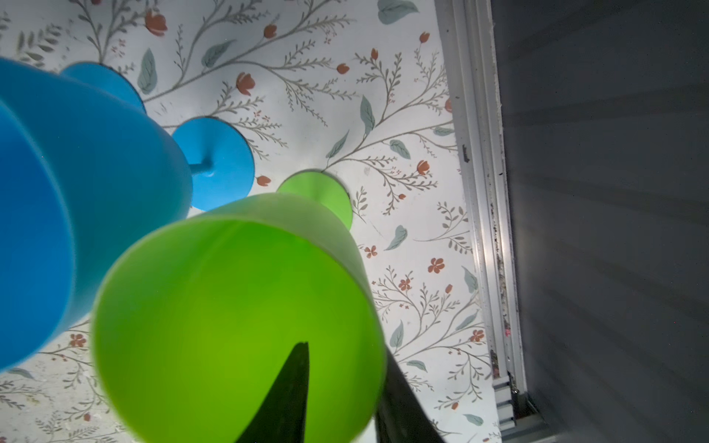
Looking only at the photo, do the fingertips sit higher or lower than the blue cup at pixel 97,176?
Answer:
lower
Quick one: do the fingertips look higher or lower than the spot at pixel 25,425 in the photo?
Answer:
higher
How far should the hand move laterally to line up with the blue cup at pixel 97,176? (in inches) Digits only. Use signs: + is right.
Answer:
-2.5
